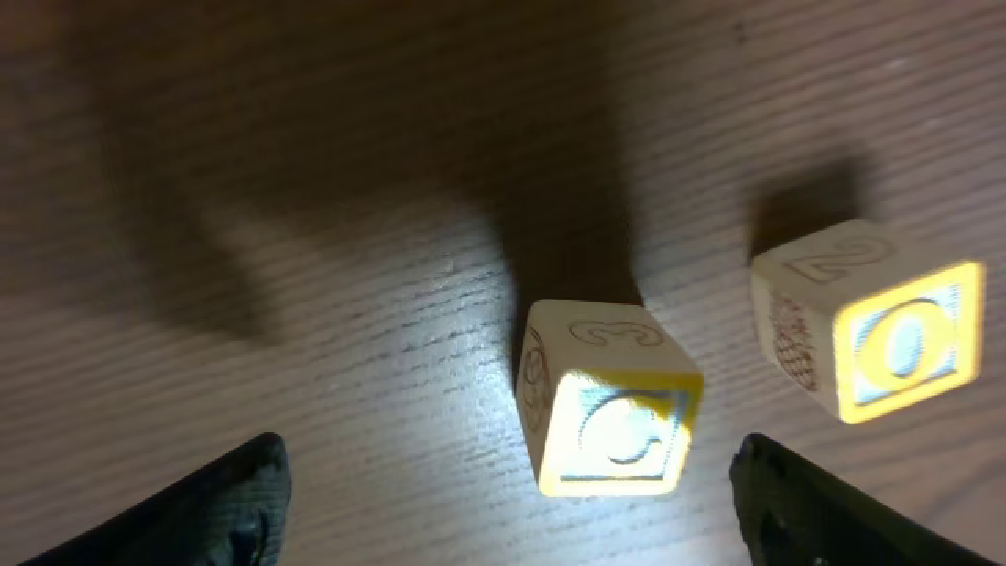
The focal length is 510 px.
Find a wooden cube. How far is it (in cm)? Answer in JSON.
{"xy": [868, 297], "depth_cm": 9.5}
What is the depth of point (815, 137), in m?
0.113
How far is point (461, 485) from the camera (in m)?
0.137
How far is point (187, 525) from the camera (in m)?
0.066
